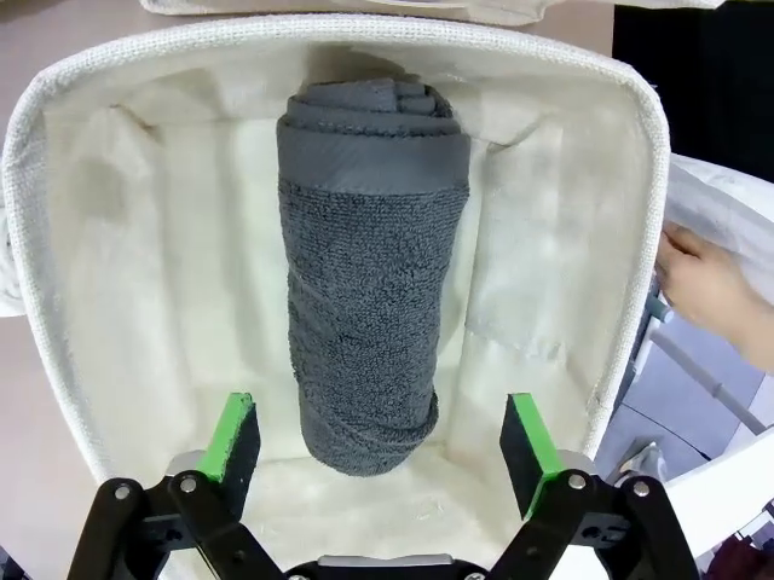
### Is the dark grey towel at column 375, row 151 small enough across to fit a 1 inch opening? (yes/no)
no

